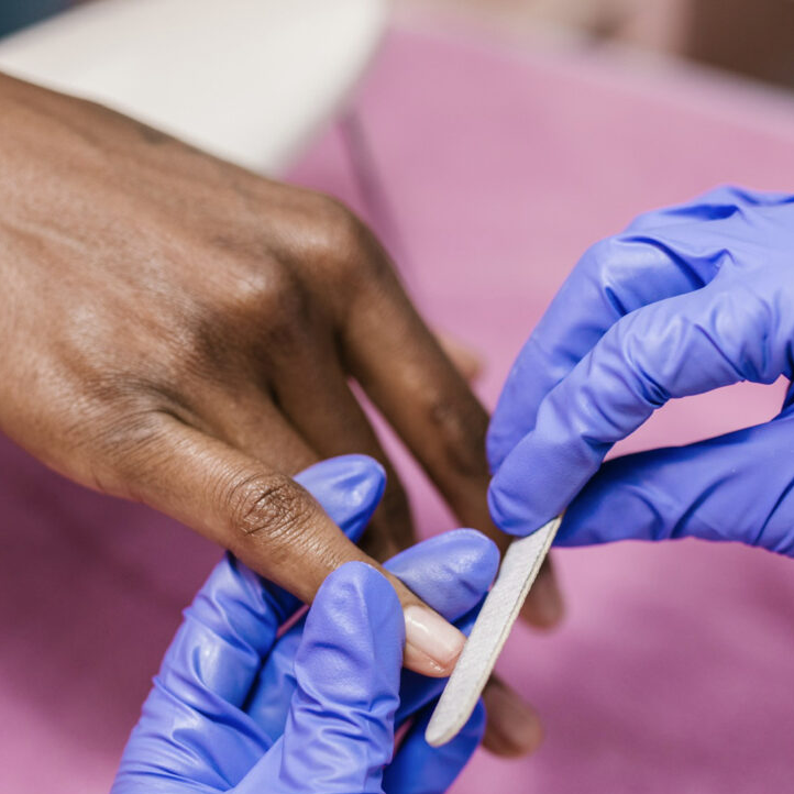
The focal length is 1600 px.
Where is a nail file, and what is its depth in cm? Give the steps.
Location: (489, 632)
Opposite edges: (434, 745), (557, 516)
Apparent span = √((557 − 434)² + (745 − 516)²) = 260 px
Real span ≈ 6.3 cm
Distance = focal length × real span / apparent span = 1600 × 6.3 / 260 = 38.8 cm
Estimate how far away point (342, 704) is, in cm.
38.9
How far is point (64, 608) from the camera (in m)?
0.534
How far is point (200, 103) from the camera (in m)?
0.553
